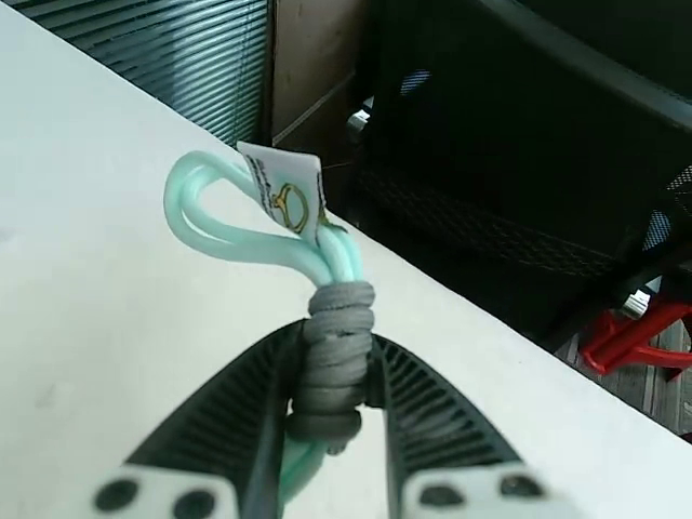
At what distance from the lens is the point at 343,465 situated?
34.8cm

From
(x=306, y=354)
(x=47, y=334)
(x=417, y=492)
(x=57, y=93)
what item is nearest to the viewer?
(x=417, y=492)

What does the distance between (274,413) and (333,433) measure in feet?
0.08

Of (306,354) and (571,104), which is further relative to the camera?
(571,104)

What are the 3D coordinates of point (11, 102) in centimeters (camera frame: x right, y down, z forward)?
(-30.6, -14.0, 43.2)

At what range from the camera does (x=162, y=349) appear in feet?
1.12

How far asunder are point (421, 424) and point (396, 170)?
579 millimetres

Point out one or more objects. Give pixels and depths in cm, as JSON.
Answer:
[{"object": "white tag", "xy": [283, 193], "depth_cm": 13.3}]

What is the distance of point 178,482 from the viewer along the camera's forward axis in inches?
3.03

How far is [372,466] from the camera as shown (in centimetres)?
35.3

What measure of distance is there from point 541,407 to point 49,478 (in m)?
0.38

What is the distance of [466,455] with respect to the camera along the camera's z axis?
0.09 m

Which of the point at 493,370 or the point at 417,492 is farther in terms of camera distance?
the point at 493,370

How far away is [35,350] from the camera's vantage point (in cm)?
31.8

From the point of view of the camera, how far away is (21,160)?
1.307 feet

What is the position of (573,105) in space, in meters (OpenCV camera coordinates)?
(0.212, -0.151, 0.477)

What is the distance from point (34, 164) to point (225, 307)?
0.659 ft

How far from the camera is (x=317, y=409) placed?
0.12 meters
